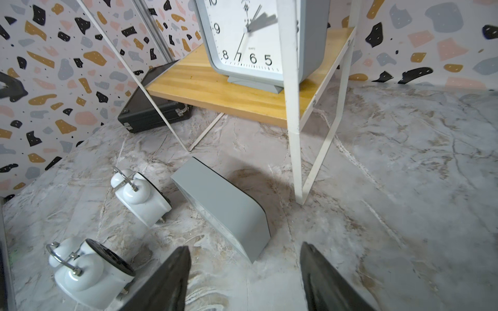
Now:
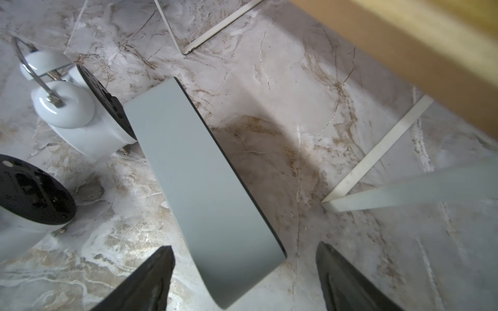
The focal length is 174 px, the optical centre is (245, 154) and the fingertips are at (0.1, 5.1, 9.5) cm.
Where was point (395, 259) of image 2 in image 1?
[354, 217]
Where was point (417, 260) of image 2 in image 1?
[367, 212]
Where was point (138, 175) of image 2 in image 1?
[174, 232]
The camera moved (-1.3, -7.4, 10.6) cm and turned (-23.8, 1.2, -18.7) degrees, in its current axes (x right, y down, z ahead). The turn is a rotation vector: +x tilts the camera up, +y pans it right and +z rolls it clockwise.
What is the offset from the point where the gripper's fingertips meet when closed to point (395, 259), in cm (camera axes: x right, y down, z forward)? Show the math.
Match in image 1: (354, 217)
Lens distortion: small
Corrected for the turn = (354, 217) rotated by (23.8, -1.2, 18.7) degrees = (327, 171)
Parallax in y = 171 - 259 = -88 px
Pixels from centre = 171 - 154 = 17 px
Depth = (focal length · move down - pixels from centre · move ahead) / parallax = (174 · (-7.4) - 17 · 10.6) / (-88) = (-1287.6 - 180.2) / (-88) = -1467.8 / (-88) = 16.7 cm
Right of the camera ≈ 14.5 cm
Down from the camera ≈ 9.4 cm
Offset = (right, down, depth) - fingertips = (14.5, 9.4, 16.7) - (0.1, 5.1, 9.5) = (14.4, 4.3, 7.2) cm
Would the fingertips close on that exact spot? no
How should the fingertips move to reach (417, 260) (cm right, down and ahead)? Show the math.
Match in image 1: (367, 212)
Lens distortion: small
Corrected for the turn = (367, 212) rotated by (23.8, -1.2, 18.7) degrees = (340, 170)
Parallax in y = 170 - 260 = -90 px
Pixels from centre = 170 - 154 = 16 px
Depth = (focal length · move down - pixels from centre · move ahead) / parallax = (174 · (-7.4) - 16 · 10.6) / (-90) = (-1287.6 - 169.6) / (-90) = -1457.2 / (-90) = 16.2 cm
Right of the camera ≈ 16.1 cm
Down from the camera ≈ 9.2 cm
Offset = (right, down, depth) - fingertips = (16.1, 9.2, 16.2) - (0.1, 5.1, 9.5) = (16.0, 4.1, 6.7) cm
Would the fingertips close on that exact spot? no
